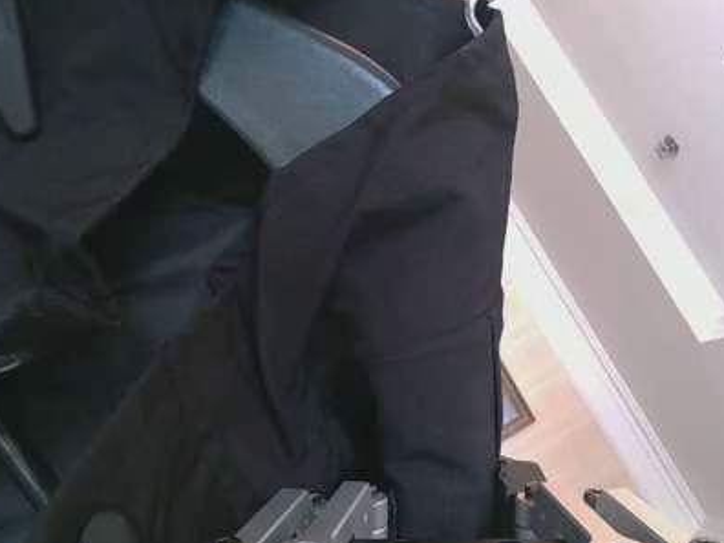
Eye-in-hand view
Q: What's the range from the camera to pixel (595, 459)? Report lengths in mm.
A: 3689 millimetres
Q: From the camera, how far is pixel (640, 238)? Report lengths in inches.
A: 114.3 inches
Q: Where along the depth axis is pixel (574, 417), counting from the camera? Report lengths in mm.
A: 3736 millimetres
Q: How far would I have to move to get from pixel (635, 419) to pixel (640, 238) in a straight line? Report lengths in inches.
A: 51.1 inches
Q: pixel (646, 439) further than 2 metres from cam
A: Yes
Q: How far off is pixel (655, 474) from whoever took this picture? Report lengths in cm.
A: 368.4 centimetres
